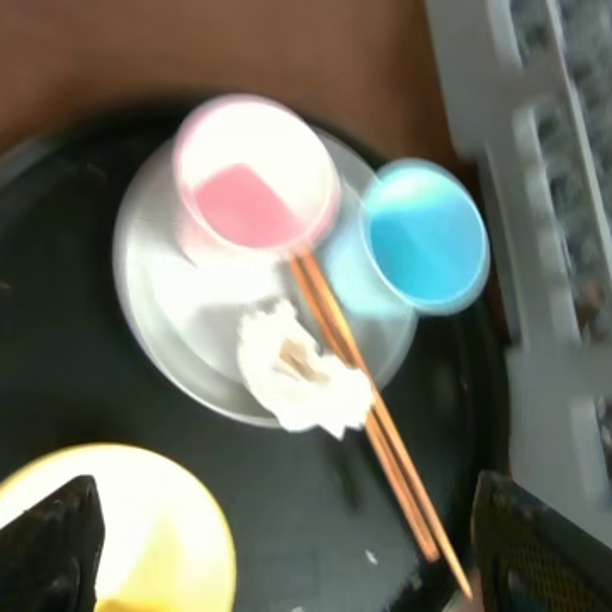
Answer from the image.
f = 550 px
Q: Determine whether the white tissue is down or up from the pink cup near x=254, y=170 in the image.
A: down
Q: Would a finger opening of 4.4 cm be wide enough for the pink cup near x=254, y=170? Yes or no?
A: No.
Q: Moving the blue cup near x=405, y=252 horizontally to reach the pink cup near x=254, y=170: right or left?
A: left
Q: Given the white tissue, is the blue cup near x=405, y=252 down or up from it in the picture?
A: up
